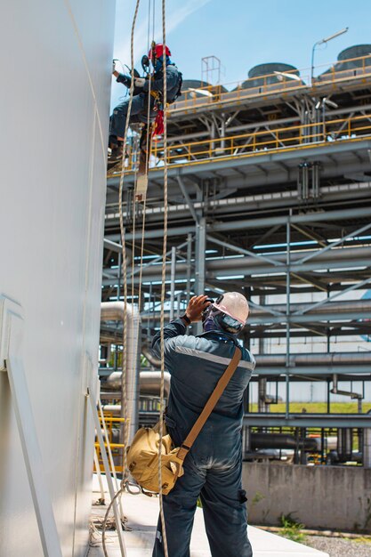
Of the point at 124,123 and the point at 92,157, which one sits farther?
the point at 124,123

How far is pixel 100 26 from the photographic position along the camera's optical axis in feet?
10.5

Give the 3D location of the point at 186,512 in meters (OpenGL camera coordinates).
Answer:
(0.00, -1.16, -3.15)

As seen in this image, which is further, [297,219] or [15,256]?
[297,219]

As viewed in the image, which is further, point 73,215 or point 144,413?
point 144,413

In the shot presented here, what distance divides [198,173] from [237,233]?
11.5 ft

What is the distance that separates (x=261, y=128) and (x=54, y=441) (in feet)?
73.3

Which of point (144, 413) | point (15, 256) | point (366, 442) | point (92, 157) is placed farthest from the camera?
point (144, 413)

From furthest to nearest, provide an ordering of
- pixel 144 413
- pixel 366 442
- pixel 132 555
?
1. pixel 144 413
2. pixel 366 442
3. pixel 132 555

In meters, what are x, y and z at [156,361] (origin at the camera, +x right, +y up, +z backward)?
(-0.84, -2.39, -18.38)

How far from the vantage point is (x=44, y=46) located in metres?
1.84

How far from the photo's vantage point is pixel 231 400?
10.7ft

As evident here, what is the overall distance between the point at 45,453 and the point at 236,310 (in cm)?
150

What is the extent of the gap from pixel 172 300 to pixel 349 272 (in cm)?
648

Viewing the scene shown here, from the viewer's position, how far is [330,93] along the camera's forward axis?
20.5 meters

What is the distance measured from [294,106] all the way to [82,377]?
2068 cm

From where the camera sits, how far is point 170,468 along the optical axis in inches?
120

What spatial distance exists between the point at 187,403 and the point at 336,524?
550 inches

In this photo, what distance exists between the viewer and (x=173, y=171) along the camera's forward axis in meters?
19.2

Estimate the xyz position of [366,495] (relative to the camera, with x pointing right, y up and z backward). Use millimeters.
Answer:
(4405, -5258, -15523)

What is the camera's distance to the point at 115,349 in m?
23.0

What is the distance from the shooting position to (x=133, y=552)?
13.3 feet

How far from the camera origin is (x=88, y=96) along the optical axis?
9.34ft
